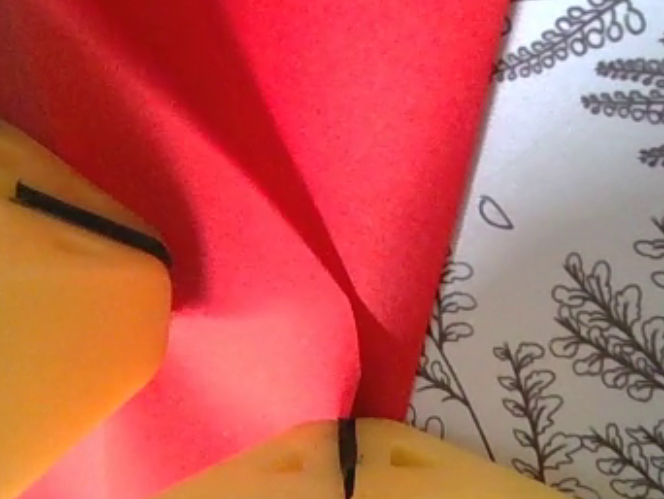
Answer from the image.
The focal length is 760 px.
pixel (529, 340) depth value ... 8.1 centimeters
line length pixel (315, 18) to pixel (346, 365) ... 4.1 centimeters
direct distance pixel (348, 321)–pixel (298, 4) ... 3.7 centimeters
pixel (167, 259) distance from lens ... 10.0 centimeters
